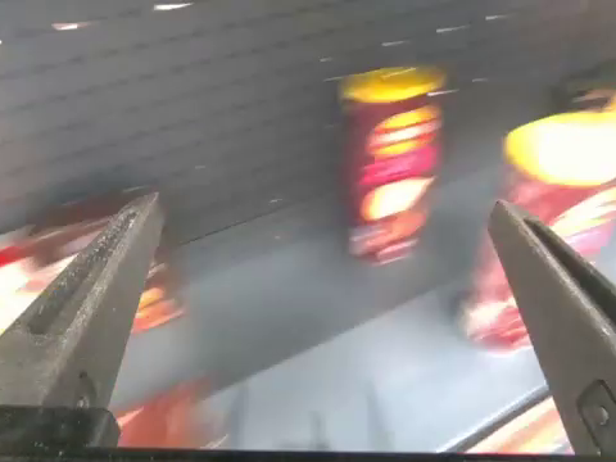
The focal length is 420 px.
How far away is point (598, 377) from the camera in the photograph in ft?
0.26

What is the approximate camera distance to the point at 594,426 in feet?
0.26

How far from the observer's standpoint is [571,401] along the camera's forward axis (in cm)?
8.6

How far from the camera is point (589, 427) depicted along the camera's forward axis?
0.08 meters

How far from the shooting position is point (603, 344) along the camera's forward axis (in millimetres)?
77
